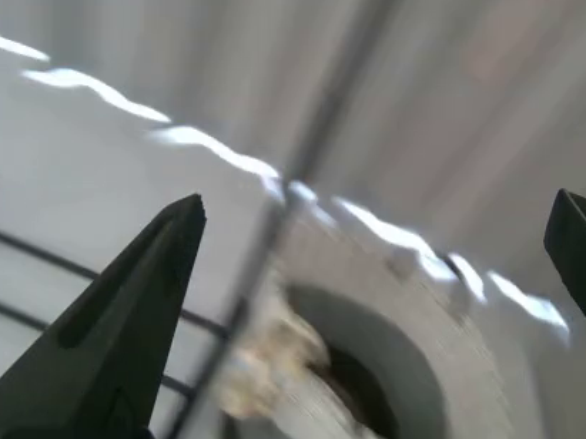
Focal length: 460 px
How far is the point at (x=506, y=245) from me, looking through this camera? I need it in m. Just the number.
1.51

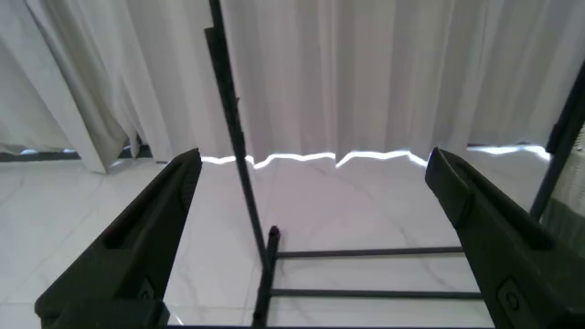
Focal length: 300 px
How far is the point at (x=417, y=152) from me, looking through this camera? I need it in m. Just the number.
1.44

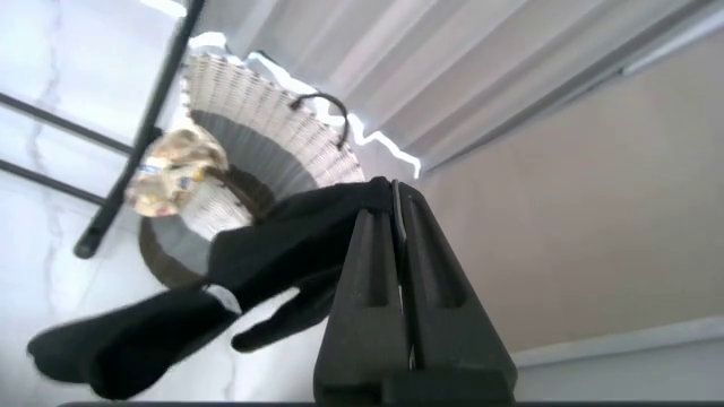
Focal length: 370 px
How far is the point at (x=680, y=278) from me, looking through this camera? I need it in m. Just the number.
0.86

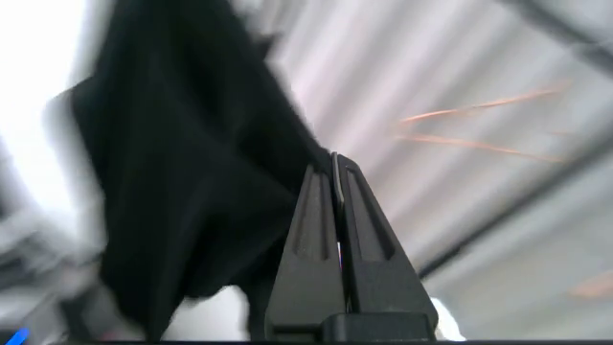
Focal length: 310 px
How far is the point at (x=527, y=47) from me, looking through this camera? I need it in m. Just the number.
1.04

